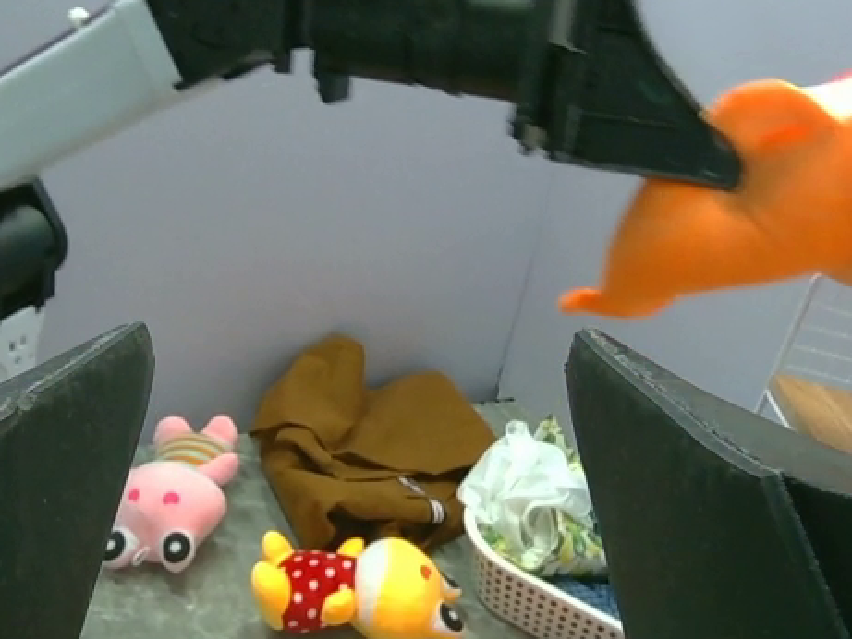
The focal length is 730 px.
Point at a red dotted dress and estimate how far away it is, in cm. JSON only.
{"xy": [318, 575], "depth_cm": 67.9}
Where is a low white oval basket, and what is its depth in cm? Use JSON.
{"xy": [523, 599], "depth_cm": 71.1}
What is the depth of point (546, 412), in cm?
113.4
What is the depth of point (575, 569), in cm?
71.9
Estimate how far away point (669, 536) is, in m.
0.095
